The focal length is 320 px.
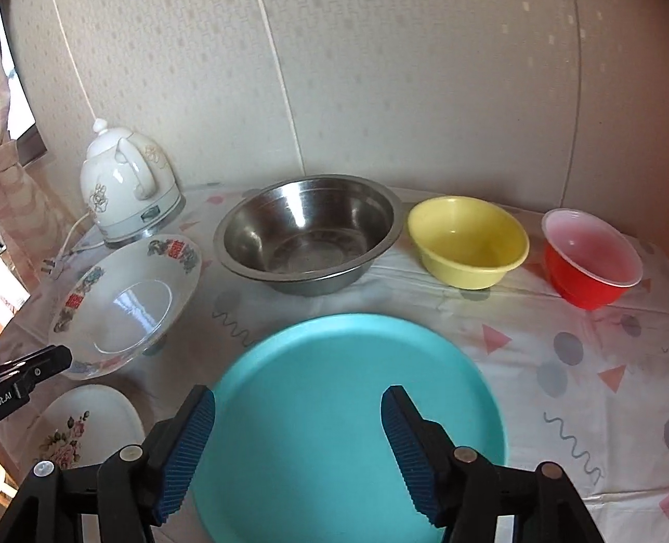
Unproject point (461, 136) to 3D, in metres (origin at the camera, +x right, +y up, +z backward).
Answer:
(0.170, 0.180, -0.372)

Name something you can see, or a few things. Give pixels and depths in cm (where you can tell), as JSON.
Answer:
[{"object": "yellow bowl", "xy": [468, 241], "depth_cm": 31.1}, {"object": "steel bowl", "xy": [307, 238], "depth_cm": 35.4}, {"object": "patterned tablecloth", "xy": [616, 409]}, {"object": "red bowl", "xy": [590, 261]}, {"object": "teal plate", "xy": [346, 451], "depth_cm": 17.8}]

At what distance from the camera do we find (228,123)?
0.432 m

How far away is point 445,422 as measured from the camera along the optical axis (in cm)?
18.4

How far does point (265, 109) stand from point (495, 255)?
1.152 feet

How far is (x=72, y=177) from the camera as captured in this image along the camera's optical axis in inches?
22.08

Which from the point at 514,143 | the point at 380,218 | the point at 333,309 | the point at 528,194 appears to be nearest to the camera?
the point at 333,309

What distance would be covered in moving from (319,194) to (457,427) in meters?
0.271

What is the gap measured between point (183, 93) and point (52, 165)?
0.491m

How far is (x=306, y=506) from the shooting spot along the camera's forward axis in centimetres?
15.1

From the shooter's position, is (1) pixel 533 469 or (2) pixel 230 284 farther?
(2) pixel 230 284

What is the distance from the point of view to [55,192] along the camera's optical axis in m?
0.607

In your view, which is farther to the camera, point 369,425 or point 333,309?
point 333,309

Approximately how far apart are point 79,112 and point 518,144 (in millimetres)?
767

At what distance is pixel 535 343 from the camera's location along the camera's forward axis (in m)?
0.218

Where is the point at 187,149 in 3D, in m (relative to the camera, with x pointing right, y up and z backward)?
(-0.240, 0.214, -0.473)

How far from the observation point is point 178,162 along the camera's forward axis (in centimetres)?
49.6

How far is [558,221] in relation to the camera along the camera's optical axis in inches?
10.36
